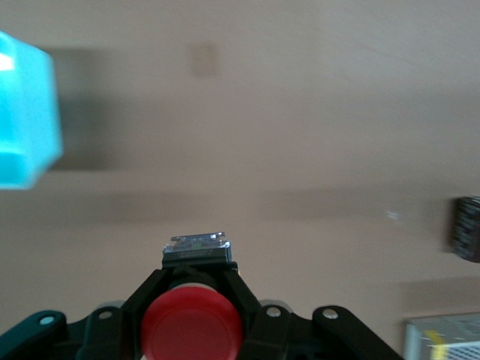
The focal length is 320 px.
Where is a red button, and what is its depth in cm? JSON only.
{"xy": [190, 323], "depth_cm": 10.8}
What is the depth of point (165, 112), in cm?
29.3
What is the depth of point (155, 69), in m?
0.283
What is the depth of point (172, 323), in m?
0.108
